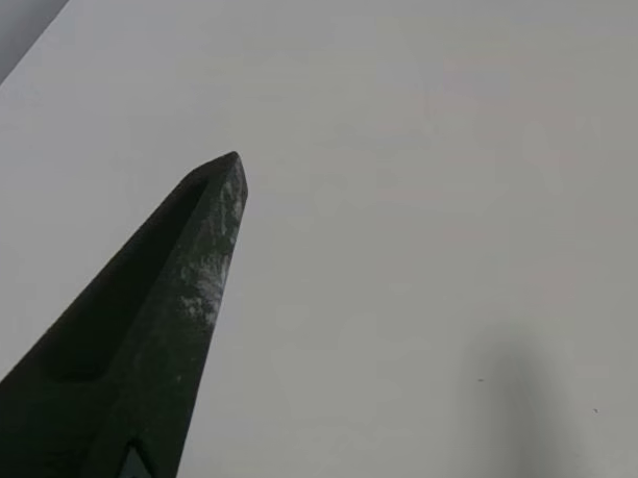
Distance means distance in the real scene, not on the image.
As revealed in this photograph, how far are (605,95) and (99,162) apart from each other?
0.698 feet

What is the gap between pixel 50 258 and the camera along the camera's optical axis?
0.861ft

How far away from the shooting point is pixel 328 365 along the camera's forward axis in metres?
0.207

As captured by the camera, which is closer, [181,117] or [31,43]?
[181,117]

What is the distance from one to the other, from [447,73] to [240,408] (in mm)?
172

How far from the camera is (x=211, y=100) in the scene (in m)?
0.313

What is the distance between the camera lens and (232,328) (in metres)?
0.224

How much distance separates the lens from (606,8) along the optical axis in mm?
307

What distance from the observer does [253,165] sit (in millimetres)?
276

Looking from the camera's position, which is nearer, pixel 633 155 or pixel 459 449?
pixel 459 449

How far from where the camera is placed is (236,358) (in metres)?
0.216

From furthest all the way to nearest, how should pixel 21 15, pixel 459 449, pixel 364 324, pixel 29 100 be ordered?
pixel 21 15 > pixel 29 100 > pixel 364 324 > pixel 459 449

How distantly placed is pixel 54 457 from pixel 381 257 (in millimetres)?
167

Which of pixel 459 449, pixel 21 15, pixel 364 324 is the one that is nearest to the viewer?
pixel 459 449

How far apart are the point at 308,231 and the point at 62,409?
0.569ft

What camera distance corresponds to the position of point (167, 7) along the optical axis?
15.03 inches

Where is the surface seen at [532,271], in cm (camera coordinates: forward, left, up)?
(21.3, -7.0, -1.1)

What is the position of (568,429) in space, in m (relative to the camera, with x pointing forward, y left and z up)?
(0.176, -0.068, -0.052)

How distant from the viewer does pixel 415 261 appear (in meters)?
0.226

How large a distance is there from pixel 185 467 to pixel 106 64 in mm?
226

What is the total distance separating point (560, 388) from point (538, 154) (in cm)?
10.1

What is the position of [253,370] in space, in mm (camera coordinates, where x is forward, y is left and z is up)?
(212, 18, -39)

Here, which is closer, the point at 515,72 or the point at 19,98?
the point at 515,72
